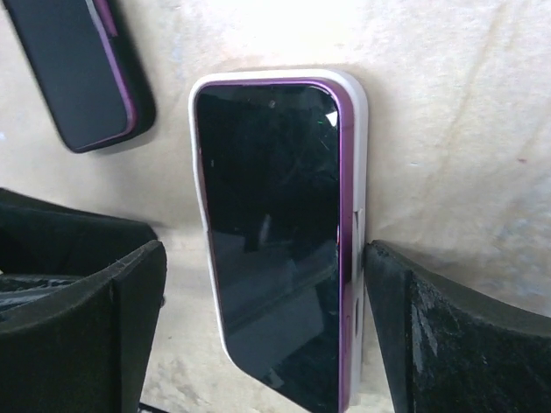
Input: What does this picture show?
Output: A phone-like object with a glossy dark face, purple side and whitish edging lies between two black gripper fingers on a pale, mottled surface, with another dark, purple-edged object at the upper left.
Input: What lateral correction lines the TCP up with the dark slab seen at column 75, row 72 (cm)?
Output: 9.4 cm to the left
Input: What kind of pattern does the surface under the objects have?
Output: It has a mottled, stone-like pattern of beige, tan and greyish patches.
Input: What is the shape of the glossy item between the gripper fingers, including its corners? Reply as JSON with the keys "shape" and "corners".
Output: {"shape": "rectangular", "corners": "rounded"}
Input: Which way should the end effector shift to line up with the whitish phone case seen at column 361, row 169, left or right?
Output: Right
